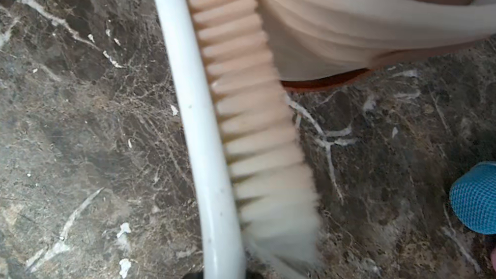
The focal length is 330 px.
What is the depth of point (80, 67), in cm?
24.8
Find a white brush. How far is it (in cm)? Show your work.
Pixel: (254, 185)
Edges: (185, 139), (292, 121)
Apparent span = √((292 - 185)² + (139 - 121)²) = 109 px
Physical span ≈ 2.9 cm
Depth = focal length × physical span / apparent span = 330 × 2.9 / 109 = 8.8 cm
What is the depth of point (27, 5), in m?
0.25
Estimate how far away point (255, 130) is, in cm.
8.8
